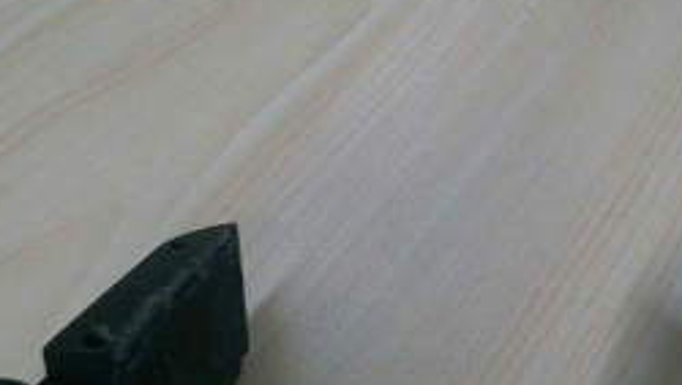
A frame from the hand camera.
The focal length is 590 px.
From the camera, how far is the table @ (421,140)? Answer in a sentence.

The table @ (421,140) appears at a camera distance of 122 millimeters.

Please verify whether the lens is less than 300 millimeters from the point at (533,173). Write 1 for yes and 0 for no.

1

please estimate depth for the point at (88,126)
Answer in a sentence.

The depth of the point at (88,126) is 133 millimeters.

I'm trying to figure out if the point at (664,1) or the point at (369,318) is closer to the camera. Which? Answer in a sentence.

In the comparison between the point at (664,1) and the point at (369,318), the closer to the camera is the point at (369,318).

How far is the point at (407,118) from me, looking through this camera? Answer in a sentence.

The image puts the point at (407,118) at a depth of 125 millimeters.

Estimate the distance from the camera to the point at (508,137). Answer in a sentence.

The camera is separated from the point at (508,137) by 120 millimeters.

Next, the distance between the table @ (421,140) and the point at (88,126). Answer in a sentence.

Measured in 3D, the distance from the table @ (421,140) to the point at (88,126) is 70 millimeters.

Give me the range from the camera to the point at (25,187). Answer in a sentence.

The z-distance from the camera to the point at (25,187) is 127 millimeters.

